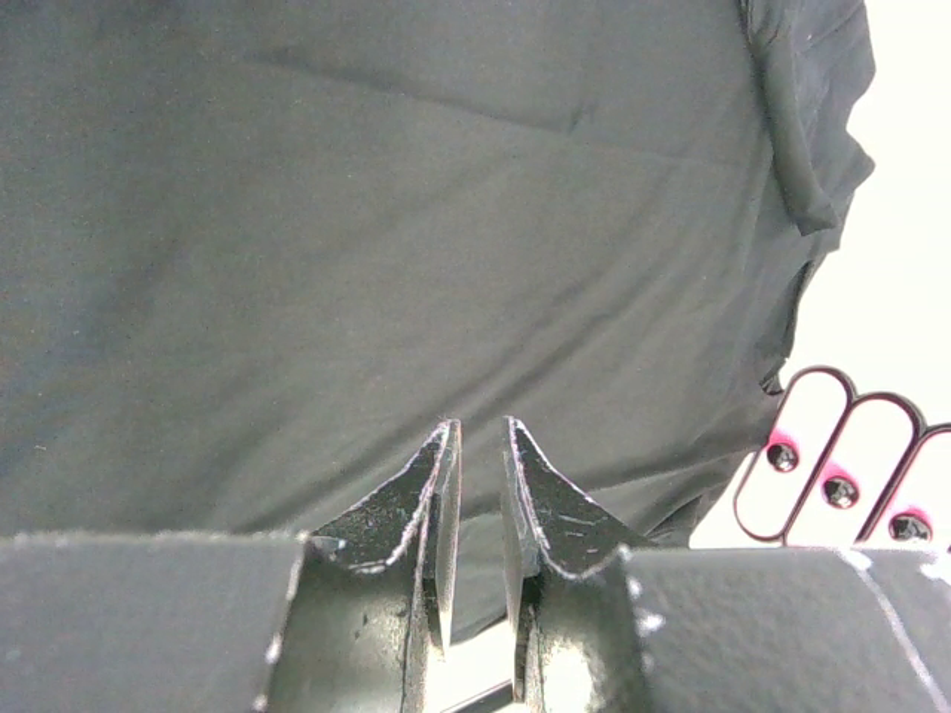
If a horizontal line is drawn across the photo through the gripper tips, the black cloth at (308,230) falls above it.
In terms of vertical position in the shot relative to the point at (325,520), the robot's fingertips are further up.
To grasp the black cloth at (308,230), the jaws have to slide left.
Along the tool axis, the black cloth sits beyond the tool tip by 11.9 centimeters.
